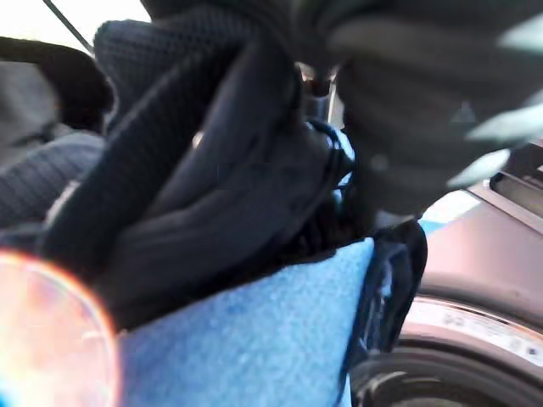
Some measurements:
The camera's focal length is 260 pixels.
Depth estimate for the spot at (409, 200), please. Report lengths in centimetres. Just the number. 7.2
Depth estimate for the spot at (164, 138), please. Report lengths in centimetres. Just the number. 6.1
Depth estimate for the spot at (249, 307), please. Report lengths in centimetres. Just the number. 7.5
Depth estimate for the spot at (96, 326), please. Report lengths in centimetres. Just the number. 6.3
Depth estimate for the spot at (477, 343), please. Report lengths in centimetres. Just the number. 27.6
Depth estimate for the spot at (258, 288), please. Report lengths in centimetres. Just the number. 7.4
